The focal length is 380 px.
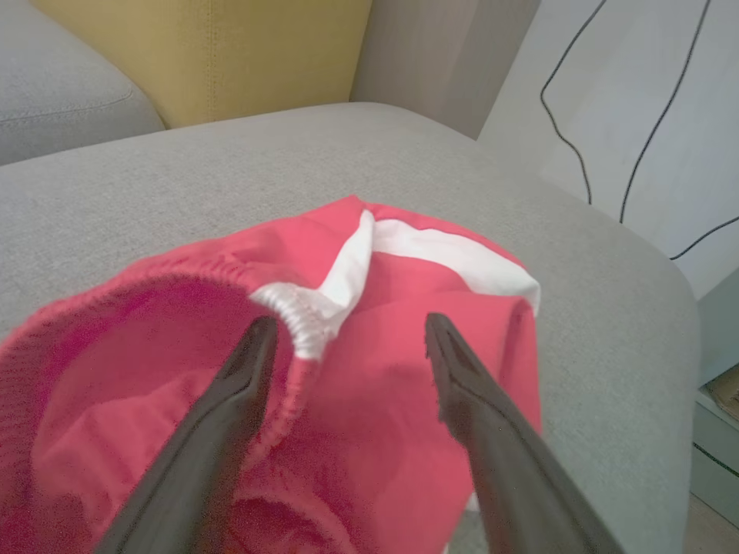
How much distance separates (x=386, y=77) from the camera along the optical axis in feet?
2.147

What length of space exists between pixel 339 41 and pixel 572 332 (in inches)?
22.08

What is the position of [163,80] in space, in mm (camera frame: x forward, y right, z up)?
(485, -272, 261)

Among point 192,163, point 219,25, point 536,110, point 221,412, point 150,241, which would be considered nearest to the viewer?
point 221,412

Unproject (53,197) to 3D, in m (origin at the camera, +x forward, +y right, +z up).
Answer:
(0.224, -0.200, 0.051)

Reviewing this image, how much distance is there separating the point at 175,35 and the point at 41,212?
1.141 feet

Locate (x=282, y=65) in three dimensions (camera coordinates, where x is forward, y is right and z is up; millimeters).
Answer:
(545, -126, 306)

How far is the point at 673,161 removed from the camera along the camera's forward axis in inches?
26.16

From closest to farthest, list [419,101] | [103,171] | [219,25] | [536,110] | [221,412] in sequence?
[221,412] < [103,171] < [219,25] < [419,101] < [536,110]

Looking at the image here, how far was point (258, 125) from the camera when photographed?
390 millimetres

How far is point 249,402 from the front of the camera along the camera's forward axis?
75 millimetres

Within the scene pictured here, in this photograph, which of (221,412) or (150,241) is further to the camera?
(150,241)

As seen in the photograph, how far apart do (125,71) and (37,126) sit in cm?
17.9

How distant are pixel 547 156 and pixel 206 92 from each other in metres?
0.632

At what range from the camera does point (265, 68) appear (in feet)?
1.722

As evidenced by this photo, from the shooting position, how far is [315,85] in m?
0.624

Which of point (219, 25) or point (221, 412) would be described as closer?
point (221, 412)

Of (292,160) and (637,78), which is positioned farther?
(637,78)

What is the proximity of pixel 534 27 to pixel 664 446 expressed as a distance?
2.336 feet

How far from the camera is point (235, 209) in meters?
0.263

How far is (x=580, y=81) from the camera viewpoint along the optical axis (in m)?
0.692

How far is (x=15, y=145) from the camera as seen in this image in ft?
1.219

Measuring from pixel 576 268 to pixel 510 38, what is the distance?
0.512 meters
